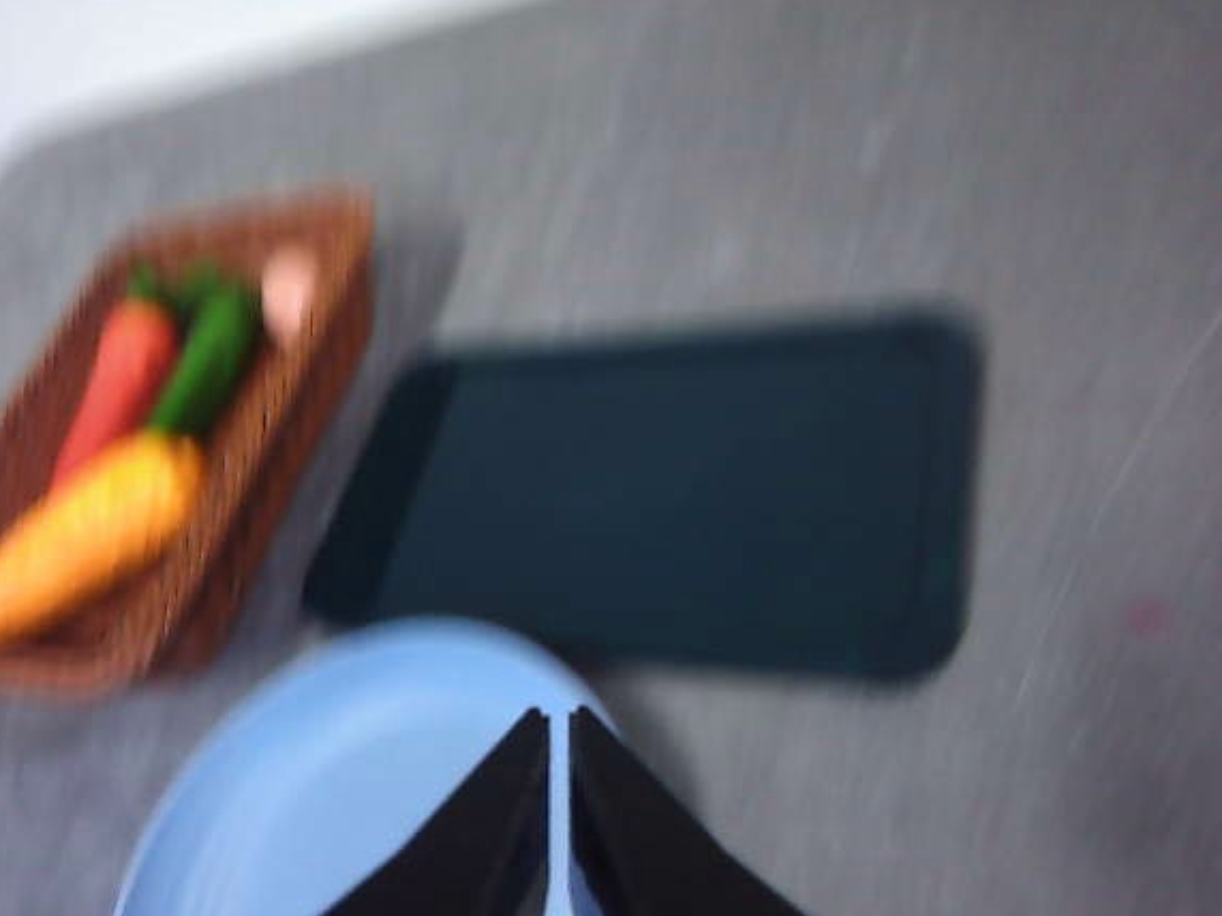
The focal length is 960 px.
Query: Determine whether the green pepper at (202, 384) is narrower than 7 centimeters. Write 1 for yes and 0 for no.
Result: 1
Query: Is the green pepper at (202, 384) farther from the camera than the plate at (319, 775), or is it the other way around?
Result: The green pepper.
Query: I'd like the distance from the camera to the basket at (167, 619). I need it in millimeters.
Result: Approx. 370 millimeters.
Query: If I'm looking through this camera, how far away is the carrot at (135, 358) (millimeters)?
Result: Approx. 518 millimeters.
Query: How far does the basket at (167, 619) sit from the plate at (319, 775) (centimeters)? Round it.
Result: Approx. 8 centimeters.
